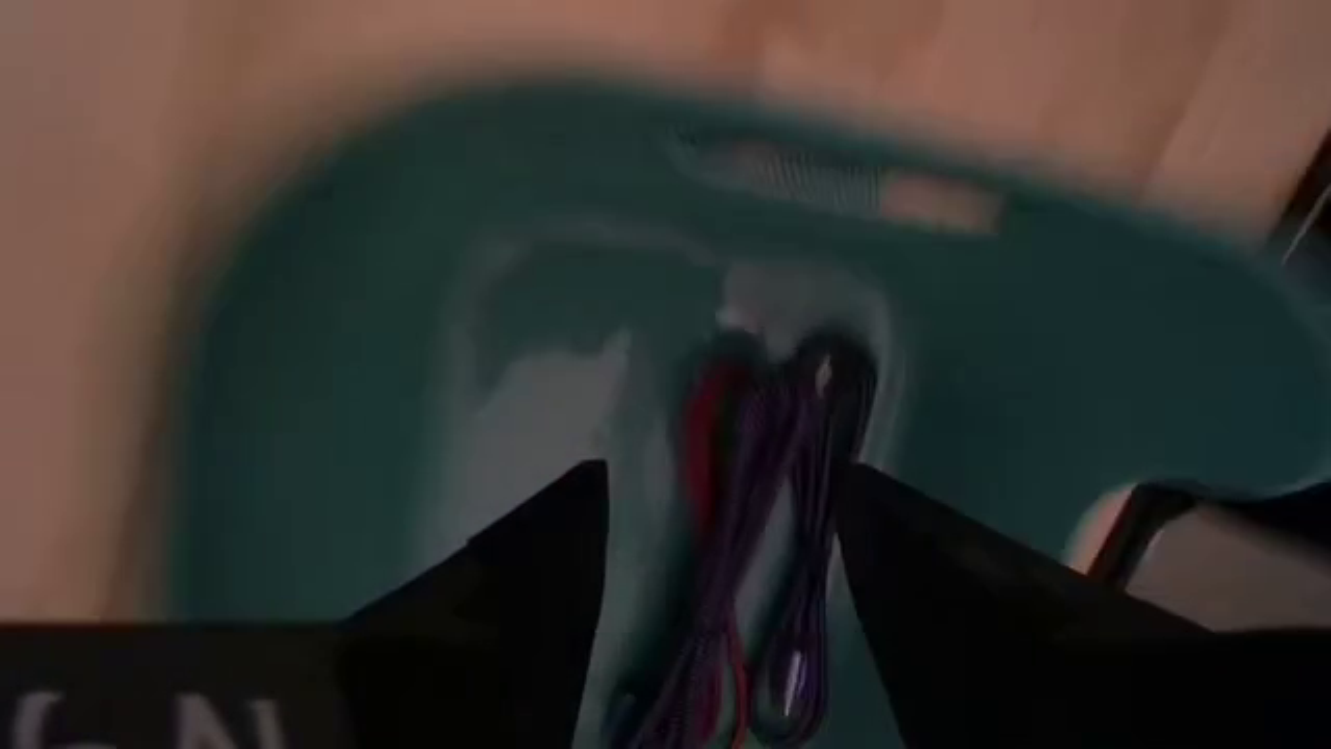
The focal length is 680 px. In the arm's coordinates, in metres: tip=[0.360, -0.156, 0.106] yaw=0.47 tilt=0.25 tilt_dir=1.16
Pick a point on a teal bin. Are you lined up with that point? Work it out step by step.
Teal bin: at (487, 277)
Going straight down, the gripper lands at: (636, 377)
Offset right in the picture: about -0.044 m
Offset up in the picture: about 0.032 m
Picture right, in the arm's axes = (cos(yaw), sin(yaw)) = (cos(0.47), sin(0.47)) = (0.892, 0.453)
Picture up, in the arm's axes = (-sin(yaw), cos(yaw)) = (-0.453, 0.892)
Move = offset right * picture right + offset up * picture up = -0.044 * (0.892, 0.453) + 0.032 * (-0.453, 0.892) = (-0.054, 0.009) m
Target = tip + move = (0.360, -0.156) + (-0.054, 0.009) = (0.306, -0.147) m
Distance to move = sqrt((-0.054)^2 + 0.009^2) = 0.055 m
Lined up (within 0.02 m)? 0.055 >= 0.02, so no
